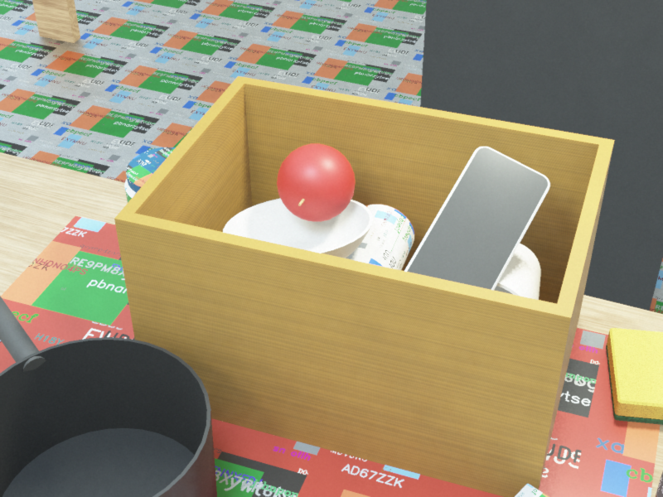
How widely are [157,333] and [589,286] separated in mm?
1569

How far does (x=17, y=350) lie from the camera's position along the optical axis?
2.869 ft

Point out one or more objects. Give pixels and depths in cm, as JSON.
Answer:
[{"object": "phone", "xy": [481, 221], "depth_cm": 89.8}]

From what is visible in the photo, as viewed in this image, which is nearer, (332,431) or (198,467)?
(198,467)

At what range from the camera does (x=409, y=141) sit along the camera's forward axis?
3.291 ft

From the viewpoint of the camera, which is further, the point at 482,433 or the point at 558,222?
the point at 558,222

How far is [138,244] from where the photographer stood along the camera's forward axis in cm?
85.7

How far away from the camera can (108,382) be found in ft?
3.002

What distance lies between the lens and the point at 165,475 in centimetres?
90.7

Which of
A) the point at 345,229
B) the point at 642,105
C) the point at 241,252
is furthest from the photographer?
the point at 642,105

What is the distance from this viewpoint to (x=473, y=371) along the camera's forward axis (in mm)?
814

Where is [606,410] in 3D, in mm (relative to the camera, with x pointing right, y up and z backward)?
(263, -155, -972)

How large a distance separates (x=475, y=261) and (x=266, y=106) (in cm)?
29.1

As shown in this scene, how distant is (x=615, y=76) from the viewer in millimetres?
1983

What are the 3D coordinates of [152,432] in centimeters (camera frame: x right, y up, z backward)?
(-16.7, -17.2, -94.6)

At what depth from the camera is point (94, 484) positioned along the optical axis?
89.9 cm

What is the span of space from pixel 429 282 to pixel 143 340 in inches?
11.61

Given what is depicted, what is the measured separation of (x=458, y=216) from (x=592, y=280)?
4.825ft
